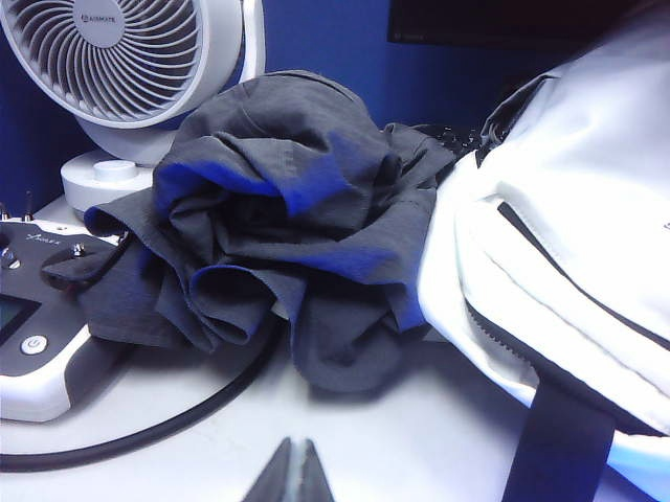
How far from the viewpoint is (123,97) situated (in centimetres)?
45.4

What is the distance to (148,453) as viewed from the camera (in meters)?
0.26

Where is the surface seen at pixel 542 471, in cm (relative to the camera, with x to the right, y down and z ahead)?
(9.4, 10.3, 22.5)

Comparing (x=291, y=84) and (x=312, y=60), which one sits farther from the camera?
(x=312, y=60)

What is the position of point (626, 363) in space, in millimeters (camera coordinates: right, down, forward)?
(127, 50, 215)

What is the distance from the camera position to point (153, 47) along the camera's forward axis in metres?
0.43

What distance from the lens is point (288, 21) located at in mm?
635

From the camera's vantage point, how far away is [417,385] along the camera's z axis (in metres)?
0.32

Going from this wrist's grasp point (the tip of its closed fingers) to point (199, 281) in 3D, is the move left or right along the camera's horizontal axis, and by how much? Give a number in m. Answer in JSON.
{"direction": "left", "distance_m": 0.075}

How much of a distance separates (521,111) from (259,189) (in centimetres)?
23.0

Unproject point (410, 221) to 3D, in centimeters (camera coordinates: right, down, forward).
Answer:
(4.1, -1.9, 28.8)

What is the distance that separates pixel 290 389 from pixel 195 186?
5.56 inches

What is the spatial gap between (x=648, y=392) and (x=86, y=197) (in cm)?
48.3

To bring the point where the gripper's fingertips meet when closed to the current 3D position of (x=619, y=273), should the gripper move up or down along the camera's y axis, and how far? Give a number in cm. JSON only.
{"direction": "up", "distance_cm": 2.8}

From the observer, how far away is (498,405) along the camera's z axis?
0.30m

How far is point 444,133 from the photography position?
578mm

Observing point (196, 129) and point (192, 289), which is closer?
point (192, 289)

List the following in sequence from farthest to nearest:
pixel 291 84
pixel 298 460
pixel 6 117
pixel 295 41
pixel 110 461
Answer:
pixel 295 41
pixel 6 117
pixel 291 84
pixel 110 461
pixel 298 460

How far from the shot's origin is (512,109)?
42.7cm

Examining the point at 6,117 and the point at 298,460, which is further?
the point at 6,117

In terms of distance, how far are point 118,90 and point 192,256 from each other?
250mm

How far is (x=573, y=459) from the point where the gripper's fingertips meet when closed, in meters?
0.18

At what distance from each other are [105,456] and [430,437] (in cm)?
18.2

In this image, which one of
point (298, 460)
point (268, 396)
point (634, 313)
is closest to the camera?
point (298, 460)

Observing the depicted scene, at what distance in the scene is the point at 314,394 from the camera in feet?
1.00

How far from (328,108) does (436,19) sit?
28.2 cm

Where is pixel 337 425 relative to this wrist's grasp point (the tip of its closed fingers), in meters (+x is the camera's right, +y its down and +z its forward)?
(0.005, 0.066, 0.190)
